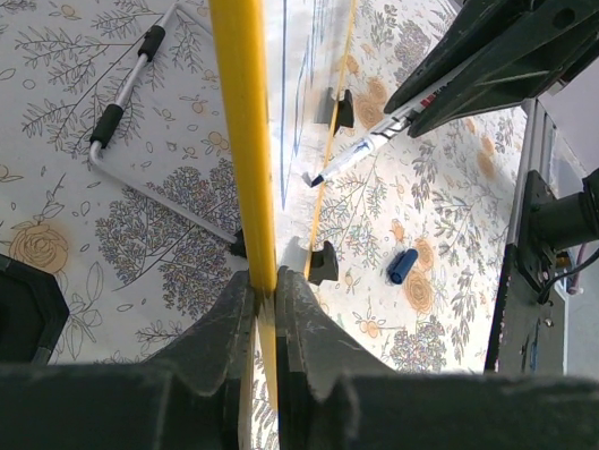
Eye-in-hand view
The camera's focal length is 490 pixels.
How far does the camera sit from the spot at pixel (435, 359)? 418 millimetres
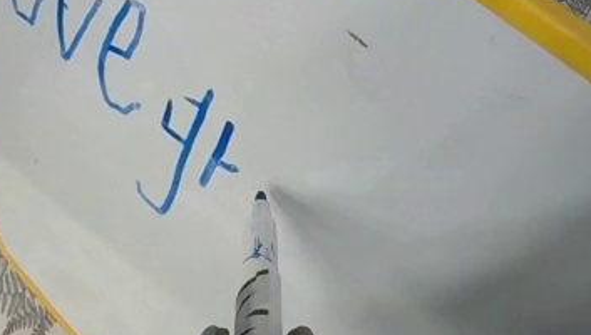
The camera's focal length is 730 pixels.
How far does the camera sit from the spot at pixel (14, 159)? 319 millimetres
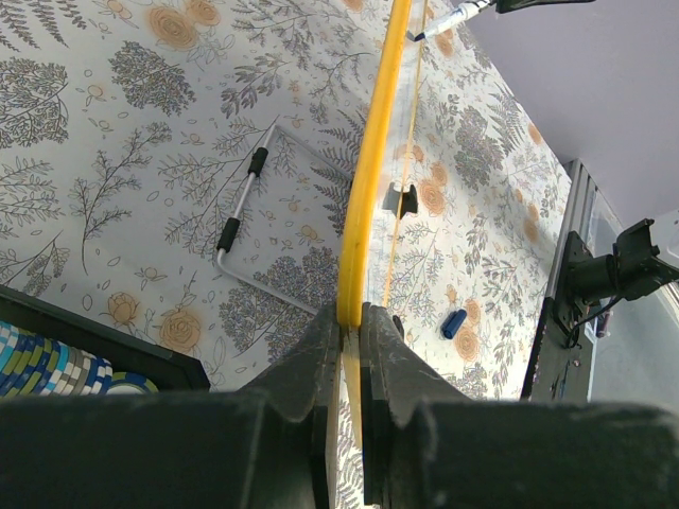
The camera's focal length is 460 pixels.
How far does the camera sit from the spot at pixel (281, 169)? 409 millimetres
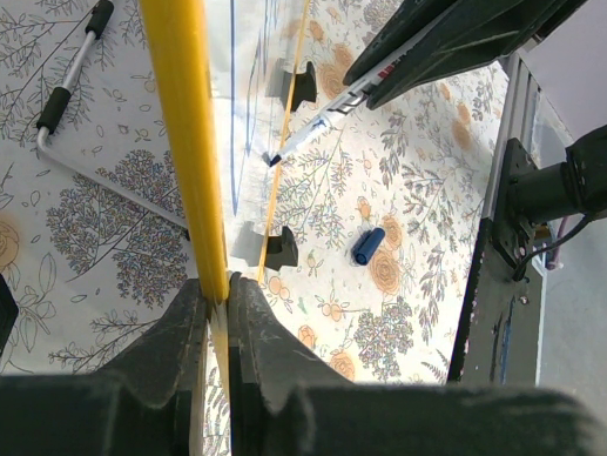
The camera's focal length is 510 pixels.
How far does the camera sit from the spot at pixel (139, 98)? 309 millimetres
